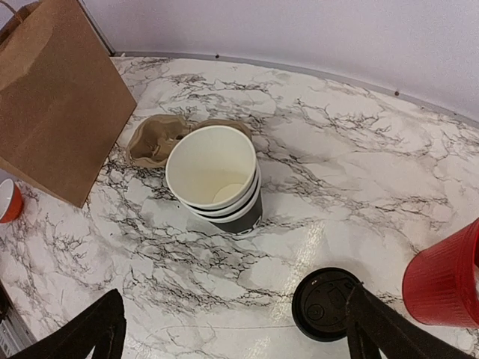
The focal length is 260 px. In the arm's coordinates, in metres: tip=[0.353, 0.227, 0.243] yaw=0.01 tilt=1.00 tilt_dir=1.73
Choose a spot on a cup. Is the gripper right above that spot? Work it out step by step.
Cup: pixel (213, 173)
Where the gripper would land: (277, 310)
Error right in the image ≈ -0.059 m
Error up in the image ≈ 0.157 m
Image right, in the arm's axes = (cos(yaw), sin(yaw)) = (cos(0.01), sin(0.01)) = (1.000, 0.010)
Image up, in the arm's axes = (-sin(yaw), cos(yaw)) = (-0.010, 1.000)
Move = error right * image right + error up * image up = -0.059 * (1.000, 0.010) + 0.157 * (-0.010, 1.000) = (-0.061, 0.156) m
Target = tip + move = (0.353, 0.227) + (-0.061, 0.156) = (0.292, 0.383) m
Length of the move = sqrt((-0.061)^2 + 0.156^2) = 0.168 m
Lined up (within 0.02 m)? 0.168 >= 0.02, so no
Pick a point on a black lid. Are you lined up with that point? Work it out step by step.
Black lid: pixel (319, 298)
Where the gripper would land: (277, 310)
Error right in the image ≈ 0.051 m
Error up in the image ≈ 0.007 m
Image right, in the arm's axes = (cos(yaw), sin(yaw)) = (cos(0.01), sin(0.01)) = (1.000, 0.010)
Image up, in the arm's axes = (-sin(yaw), cos(yaw)) = (-0.010, 1.000)
Move = error right * image right + error up * image up = 0.051 * (1.000, 0.010) + 0.007 * (-0.010, 1.000) = (0.051, 0.008) m
Target = tip + move = (0.353, 0.227) + (0.051, 0.008) = (0.404, 0.235) m
Length of the move = sqrt(0.051^2 + 0.008^2) = 0.052 m
Lined up (within 0.02 m)? 0.052 >= 0.02, so no
